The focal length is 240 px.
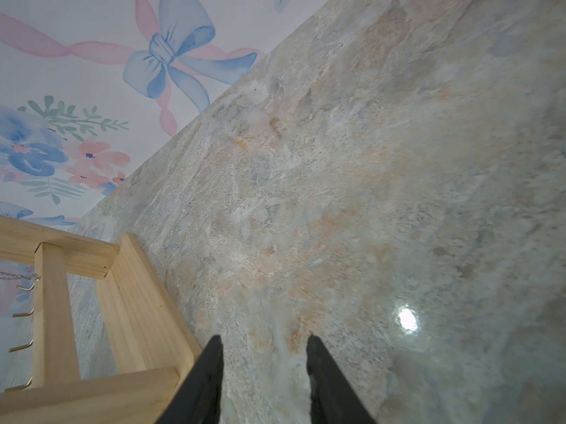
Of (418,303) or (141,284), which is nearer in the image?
(418,303)

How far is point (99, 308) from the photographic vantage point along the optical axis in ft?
1.067

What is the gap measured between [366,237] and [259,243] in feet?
0.292

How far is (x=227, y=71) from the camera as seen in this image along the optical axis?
1.062 feet

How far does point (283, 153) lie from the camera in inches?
8.91

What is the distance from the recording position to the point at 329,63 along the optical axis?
0.760 feet

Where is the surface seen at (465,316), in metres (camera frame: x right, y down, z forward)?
(0.089, 0.047, 0.122)

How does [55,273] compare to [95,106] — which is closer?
[55,273]

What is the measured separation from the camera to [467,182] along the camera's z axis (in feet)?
0.458

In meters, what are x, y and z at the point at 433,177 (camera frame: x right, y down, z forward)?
(0.090, -0.020, 0.150)

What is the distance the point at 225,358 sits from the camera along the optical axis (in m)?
0.187

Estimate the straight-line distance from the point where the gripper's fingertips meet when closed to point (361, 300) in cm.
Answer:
7.5

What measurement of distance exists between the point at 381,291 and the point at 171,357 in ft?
0.597

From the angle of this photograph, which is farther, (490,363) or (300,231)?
(300,231)

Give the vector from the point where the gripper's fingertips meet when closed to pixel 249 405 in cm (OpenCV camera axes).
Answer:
(-1.8, 7.5, 6.9)

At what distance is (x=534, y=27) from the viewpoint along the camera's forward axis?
0.484 feet

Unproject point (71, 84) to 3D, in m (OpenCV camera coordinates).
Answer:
(-0.286, -0.161, 0.302)

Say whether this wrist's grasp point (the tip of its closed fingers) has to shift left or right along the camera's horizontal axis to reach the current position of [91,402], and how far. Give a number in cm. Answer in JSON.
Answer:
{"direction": "left", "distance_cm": 10.8}

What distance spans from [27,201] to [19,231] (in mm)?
347

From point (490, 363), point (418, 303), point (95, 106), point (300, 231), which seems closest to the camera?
point (490, 363)

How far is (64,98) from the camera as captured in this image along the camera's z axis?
0.315 metres

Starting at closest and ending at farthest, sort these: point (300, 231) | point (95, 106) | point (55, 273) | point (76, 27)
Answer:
point (300, 231) < point (55, 273) < point (76, 27) < point (95, 106)

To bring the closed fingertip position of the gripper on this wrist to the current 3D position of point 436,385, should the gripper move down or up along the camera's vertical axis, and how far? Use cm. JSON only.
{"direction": "down", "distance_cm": 2.7}

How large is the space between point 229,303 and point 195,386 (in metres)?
0.140

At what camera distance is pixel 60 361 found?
157 mm

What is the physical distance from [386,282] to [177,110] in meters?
0.362
